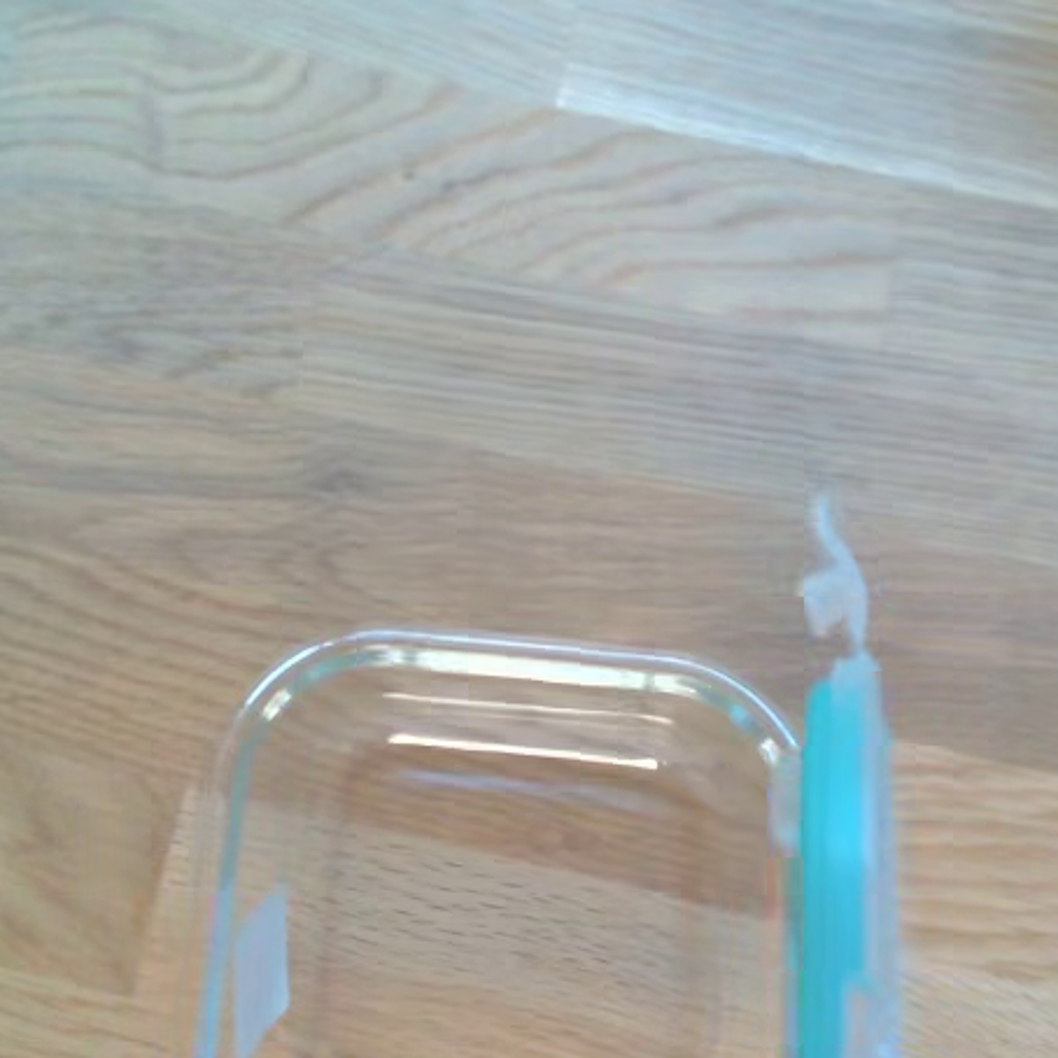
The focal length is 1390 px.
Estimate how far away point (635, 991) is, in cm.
33.3
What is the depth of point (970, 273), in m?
0.378
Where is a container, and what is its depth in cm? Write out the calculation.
Position in the image: (492, 868)
Opposite edges: (196, 873), (783, 883)
Size in pixels = sqrt((783 - 196)**2 + (883 - 873)**2) = 587 px
Real size ~ 14.2 cm
Distance = focal length * real size / size in pixels = 1390 * 14.2 / 587 = 33.6 cm
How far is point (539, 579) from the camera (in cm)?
35.7
